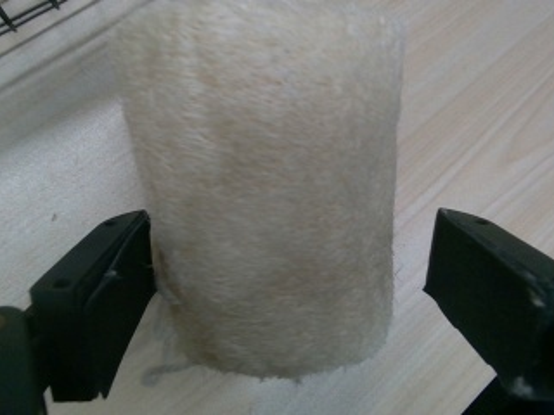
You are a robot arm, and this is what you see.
Between the spot at (433, 293) and the roll at (260, 173), the more distant from the lens is the spot at (433, 293).
Comparing how far the spot at (103, 142) and the spot at (527, 365) are from the camera, the farther is the spot at (103, 142).
In this image, the depth of the spot at (418, 256) is roughly fifteen centimetres.
The distance from the camera to the spot at (544, 217) minus the distance to the spot at (521, 248) comes out to ten centimetres.
